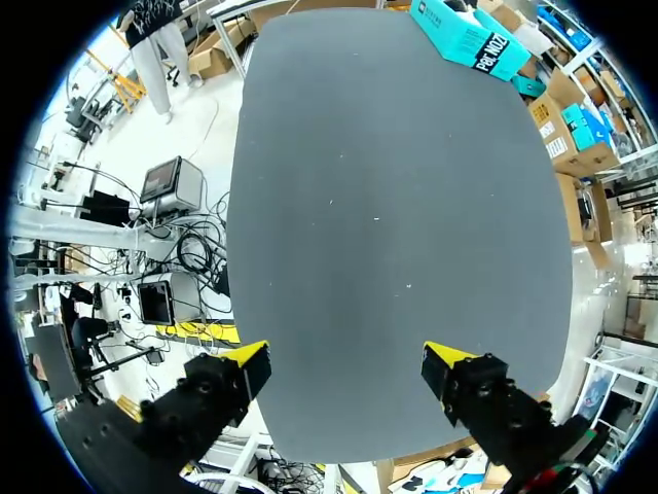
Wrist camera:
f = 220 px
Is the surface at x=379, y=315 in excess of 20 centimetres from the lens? Yes
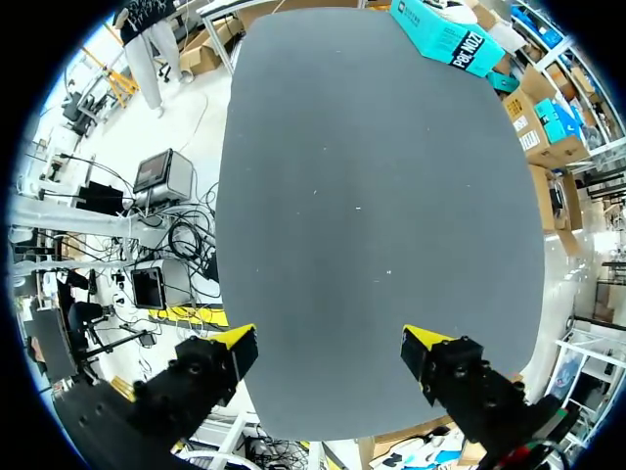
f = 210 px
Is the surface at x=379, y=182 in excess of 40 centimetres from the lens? No
